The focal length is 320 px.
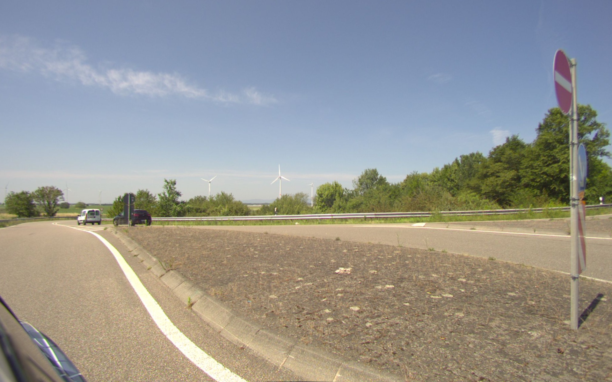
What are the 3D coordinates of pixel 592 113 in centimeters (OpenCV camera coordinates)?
(2562, -658, 2797)

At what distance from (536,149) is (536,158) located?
927 millimetres

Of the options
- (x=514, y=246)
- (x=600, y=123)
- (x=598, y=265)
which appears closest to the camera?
(x=598, y=265)

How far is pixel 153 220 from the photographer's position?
26.9 meters

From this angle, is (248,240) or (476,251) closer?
(476,251)

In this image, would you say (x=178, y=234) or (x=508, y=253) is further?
(x=178, y=234)

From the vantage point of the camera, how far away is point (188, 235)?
11.6 m

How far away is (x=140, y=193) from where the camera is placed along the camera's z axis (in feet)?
171

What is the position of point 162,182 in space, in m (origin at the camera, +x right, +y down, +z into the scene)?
(-17.27, -0.90, 39.66)

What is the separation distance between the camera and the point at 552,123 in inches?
1177

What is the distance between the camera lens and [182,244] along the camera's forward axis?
9485mm

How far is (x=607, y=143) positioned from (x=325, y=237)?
31.6 meters

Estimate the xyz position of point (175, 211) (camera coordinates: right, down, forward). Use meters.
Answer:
(-16.08, 2.72, 40.76)

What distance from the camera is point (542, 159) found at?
1123 inches

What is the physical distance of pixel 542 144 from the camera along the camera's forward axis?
2984cm

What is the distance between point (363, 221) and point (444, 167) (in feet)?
219

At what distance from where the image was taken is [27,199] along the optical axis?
6948cm

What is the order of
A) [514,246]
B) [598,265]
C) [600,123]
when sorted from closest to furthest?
1. [598,265]
2. [514,246]
3. [600,123]

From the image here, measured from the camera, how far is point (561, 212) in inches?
866

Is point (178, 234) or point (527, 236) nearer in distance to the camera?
point (527, 236)

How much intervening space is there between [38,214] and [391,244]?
90.3 m

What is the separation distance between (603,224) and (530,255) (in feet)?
28.2

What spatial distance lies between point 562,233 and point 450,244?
477 cm
